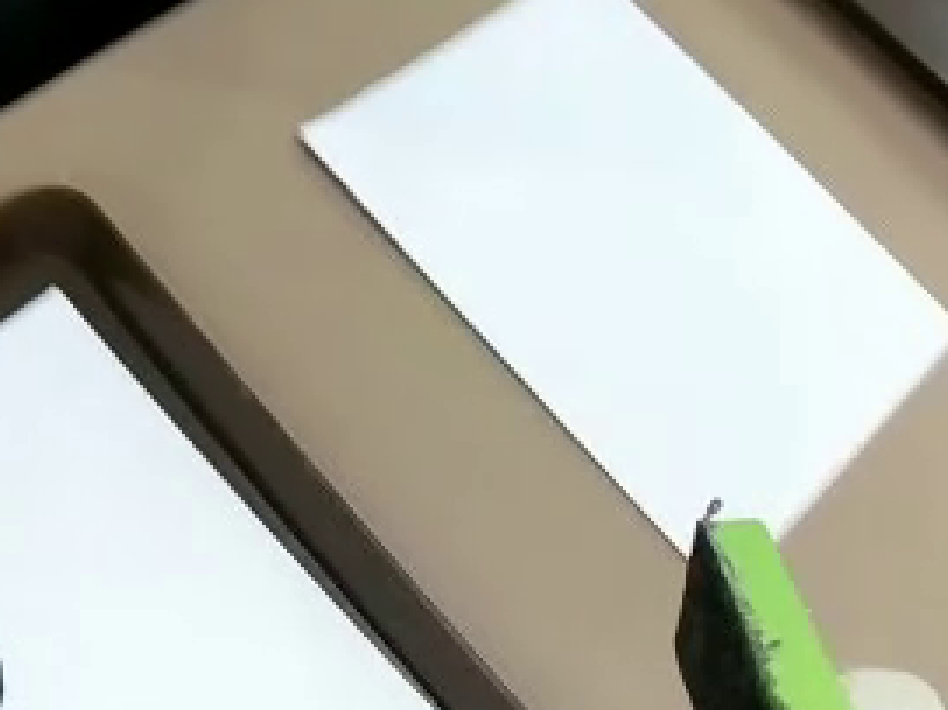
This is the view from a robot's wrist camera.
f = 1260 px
Question: Please estimate the real-world length of the paper at pixel column 697, row 309, taking its longest visible dimension. Tell me briefly.
Answer: 11.7 inches end to end.

